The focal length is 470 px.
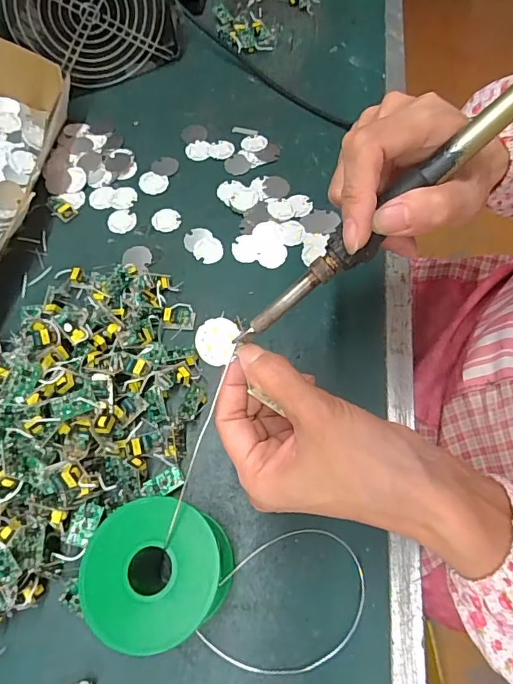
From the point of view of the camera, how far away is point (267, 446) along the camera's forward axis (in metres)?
0.245

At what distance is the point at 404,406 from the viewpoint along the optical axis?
13.35 inches

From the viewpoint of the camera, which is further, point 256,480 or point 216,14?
point 216,14

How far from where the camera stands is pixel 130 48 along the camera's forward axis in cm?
45.7

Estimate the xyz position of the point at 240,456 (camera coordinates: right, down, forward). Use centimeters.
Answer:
(-0.8, 5.8, 24.4)

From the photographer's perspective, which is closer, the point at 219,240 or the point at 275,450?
the point at 275,450

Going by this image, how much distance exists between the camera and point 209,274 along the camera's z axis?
0.390m

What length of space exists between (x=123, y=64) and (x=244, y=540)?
45.6 cm

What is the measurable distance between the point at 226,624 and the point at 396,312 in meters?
0.245

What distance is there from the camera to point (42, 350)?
12.87 inches

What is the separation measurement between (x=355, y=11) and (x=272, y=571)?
57.1 cm

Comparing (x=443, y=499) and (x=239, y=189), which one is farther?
(x=239, y=189)

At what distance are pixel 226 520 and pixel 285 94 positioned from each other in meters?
0.403

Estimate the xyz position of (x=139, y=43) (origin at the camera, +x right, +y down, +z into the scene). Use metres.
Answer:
(-0.115, -0.296, 0.457)

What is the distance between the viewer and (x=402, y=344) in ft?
1.168

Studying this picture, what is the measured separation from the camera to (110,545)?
9.75 inches

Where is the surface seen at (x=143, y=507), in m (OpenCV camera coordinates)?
(-0.059, 0.087, 0.256)

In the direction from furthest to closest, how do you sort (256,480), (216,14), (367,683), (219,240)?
(216,14) > (219,240) > (367,683) > (256,480)

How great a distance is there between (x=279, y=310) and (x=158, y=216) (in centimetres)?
21.7

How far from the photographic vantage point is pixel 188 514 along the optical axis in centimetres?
25.4

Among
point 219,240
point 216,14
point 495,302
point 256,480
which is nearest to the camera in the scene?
point 256,480

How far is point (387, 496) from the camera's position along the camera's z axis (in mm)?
209

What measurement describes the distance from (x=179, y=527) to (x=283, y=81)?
43.3cm
